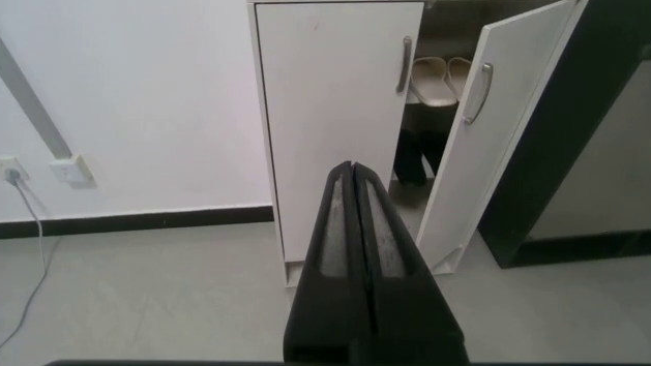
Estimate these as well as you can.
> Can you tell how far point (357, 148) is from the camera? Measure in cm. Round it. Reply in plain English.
The camera is separated from point (357, 148) by 74 centimeters.
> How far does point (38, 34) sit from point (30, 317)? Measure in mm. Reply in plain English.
From point (30, 317) to point (38, 34) it is 837 millimeters.
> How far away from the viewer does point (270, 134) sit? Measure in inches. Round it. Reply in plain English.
From the lens, point (270, 134) is about 26 inches away.
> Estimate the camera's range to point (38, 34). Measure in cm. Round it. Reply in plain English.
In camera coordinates, point (38, 34) has a depth of 80 centimeters.
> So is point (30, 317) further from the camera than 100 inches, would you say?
No.
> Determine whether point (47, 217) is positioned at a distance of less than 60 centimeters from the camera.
No.
